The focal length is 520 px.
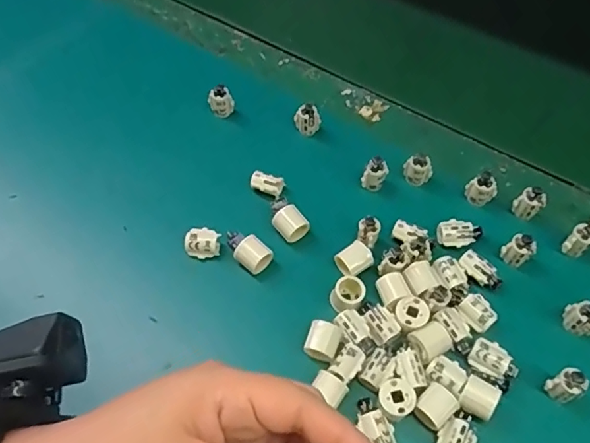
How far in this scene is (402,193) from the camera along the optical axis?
39.8 centimetres

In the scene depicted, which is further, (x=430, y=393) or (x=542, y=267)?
(x=542, y=267)

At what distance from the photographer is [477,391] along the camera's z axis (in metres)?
0.291

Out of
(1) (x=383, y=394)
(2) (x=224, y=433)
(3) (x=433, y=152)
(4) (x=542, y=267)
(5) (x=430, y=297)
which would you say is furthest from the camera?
(3) (x=433, y=152)

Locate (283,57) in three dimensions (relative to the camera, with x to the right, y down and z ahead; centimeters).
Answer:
(-1.1, -15.0, 47.9)

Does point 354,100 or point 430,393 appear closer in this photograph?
point 430,393

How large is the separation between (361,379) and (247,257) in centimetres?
10.5

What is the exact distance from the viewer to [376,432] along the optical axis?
0.282 meters

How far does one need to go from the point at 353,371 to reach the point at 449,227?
12.3 cm

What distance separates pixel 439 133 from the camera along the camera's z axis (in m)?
0.430

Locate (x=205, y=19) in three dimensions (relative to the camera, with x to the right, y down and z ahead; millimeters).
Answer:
(-86, -195, 503)

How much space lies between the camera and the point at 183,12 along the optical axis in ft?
1.708

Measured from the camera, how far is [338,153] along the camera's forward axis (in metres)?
0.419

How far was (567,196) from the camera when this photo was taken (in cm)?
39.0

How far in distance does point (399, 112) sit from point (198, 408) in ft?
1.062

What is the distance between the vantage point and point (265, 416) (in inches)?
8.00

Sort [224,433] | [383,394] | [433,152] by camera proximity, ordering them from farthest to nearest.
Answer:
[433,152] > [383,394] > [224,433]

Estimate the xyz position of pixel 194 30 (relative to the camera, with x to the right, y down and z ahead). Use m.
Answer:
(-0.096, -0.183, 0.501)

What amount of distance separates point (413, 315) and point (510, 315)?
0.074 meters

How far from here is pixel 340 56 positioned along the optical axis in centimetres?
68.5

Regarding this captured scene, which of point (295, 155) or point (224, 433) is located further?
point (295, 155)

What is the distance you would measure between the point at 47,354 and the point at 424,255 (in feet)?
0.742

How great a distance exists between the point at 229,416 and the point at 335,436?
1.63 inches
